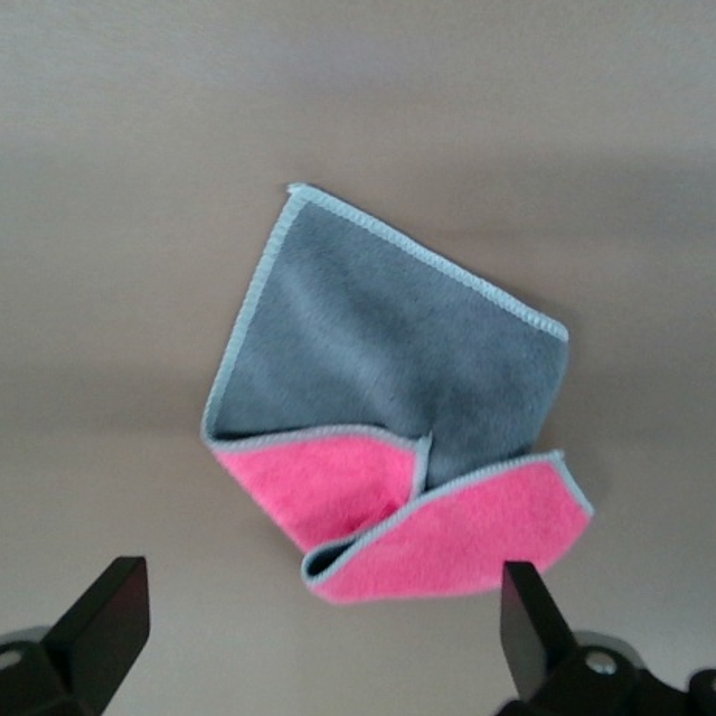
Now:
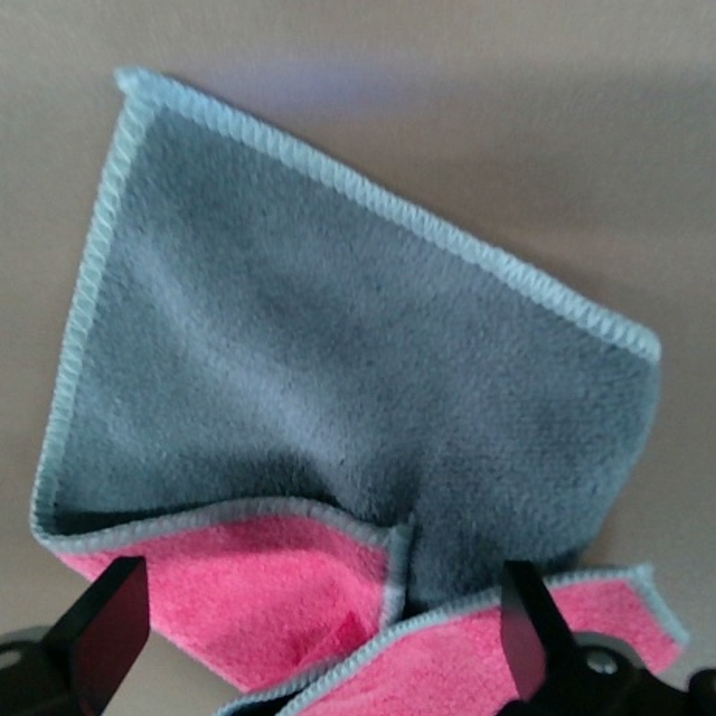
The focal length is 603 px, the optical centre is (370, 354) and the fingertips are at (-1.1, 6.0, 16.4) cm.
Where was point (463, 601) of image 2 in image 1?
[460, 480]
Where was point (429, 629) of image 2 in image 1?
[439, 499]
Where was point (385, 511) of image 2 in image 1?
[415, 429]
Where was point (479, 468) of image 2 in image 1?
[470, 401]
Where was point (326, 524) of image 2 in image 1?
[379, 439]
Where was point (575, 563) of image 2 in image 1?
[522, 452]
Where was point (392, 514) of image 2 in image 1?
[419, 431]
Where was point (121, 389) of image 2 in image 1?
[265, 354]
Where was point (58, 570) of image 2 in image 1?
[211, 461]
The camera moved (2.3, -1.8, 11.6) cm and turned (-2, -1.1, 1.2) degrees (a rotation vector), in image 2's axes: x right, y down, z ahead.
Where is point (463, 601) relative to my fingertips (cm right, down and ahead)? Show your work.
Match in image 1: (460, 480)
Lens distortion: small
Without the rotation = (460, 480) rotated by (2, 1.1, -1.2) degrees = (474, 457)
Parallax in y = 457 - 601 = -144 px
Pixels from centre = 457 - 354 = 103 px
Depth = (focal length × move down - pixels from centre × move ahead) / parallax = (603 × (-1.8) - 103 × 11.6) / (-144) = (-1085.4 - 1194.8) / (-144) = -2280.2 / (-144) = 15.8 cm
Right of the camera = (x - centre x) × depth / focal length = (463 - 370) × 15.8 / 603 = 2.4 cm
Down from the camera = (y - centre y) × depth / focal length = (601 - 354) × 15.8 / 603 = 6.5 cm
Offset = (right, down, depth) - fingertips = (2.4, 6.5, 15.8) - (-1.1, 6.0, 16.4) = (3.5, 0.5, -0.6) cm
Between the fingers? maybe
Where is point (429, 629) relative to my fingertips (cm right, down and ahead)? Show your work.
Match in image 1: (439, 499)
Lens distortion: small
Without the rotation = (439, 499) rotated by (2, 1.1, -1.2) degrees = (453, 476)
Parallax in y = 476 - 629 = -153 px
Pixels from centre = 476 - 354 = 122 px
Depth = (focal length × move down - pixels from centre × move ahead) / parallax = (603 × (-1.8) - 122 × 11.6) / (-153) = (-1085.4 - 1415.2) / (-153) = -2500.6 / (-153) = 16.3 cm
Right of the camera = (x - centre x) × depth / focal length = (429 - 370) × 16.3 / 603 = 1.6 cm
Down from the camera = (y - centre y) × depth / focal length = (629 - 354) × 16.3 / 603 = 7.4 cm
Offset = (right, down, depth) - fingertips = (1.6, 7.4, 16.3) - (-1.1, 6.0, 16.4) = (2.7, 1.4, -0.1) cm
Between the fingers? maybe
